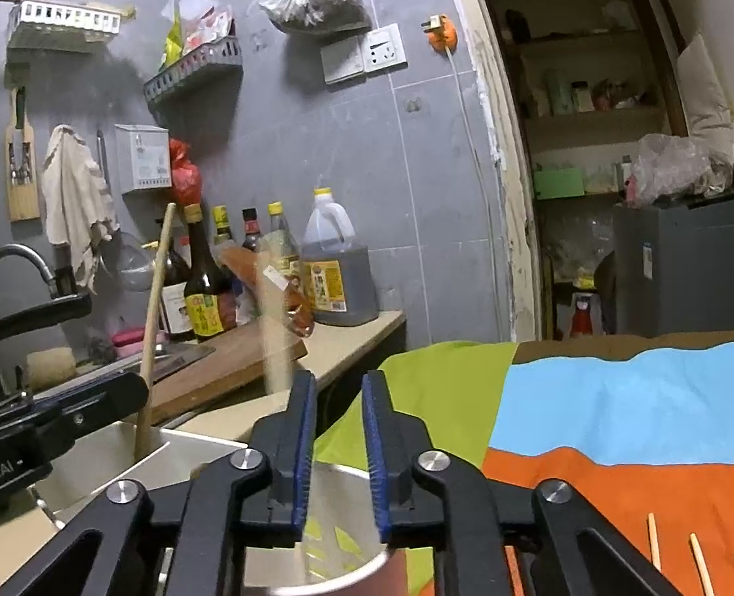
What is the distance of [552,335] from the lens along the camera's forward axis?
5.398 feet

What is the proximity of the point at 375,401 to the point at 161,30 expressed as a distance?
1.175 metres

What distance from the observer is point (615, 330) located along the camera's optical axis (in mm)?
1377

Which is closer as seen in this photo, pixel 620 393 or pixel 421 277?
pixel 620 393

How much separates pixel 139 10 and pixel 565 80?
177.5cm

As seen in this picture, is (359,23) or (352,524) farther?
(359,23)

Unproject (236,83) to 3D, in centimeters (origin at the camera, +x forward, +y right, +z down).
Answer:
(81.0, -29.8, -50.1)

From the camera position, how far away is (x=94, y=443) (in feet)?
0.518

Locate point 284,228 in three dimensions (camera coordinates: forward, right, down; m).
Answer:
(0.840, -0.176, -0.147)

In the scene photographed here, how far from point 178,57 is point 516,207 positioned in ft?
2.678

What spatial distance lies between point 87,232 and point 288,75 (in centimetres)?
53.0

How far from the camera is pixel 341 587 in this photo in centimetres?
7.2

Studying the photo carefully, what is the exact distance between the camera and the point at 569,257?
68.22 inches

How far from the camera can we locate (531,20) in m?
1.520

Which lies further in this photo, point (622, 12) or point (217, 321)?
point (622, 12)

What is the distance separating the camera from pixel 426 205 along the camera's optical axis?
708 millimetres

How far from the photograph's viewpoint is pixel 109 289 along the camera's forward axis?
739 mm

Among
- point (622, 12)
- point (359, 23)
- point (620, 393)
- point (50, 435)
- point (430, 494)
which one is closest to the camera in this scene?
point (430, 494)

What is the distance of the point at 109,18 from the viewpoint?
568mm

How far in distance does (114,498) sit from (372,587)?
61 millimetres

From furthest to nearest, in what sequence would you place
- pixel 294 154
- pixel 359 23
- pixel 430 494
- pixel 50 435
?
pixel 294 154 → pixel 359 23 → pixel 50 435 → pixel 430 494

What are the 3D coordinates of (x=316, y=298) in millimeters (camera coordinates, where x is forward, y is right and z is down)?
(746, -93, 2)

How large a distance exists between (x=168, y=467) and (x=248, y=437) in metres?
0.245
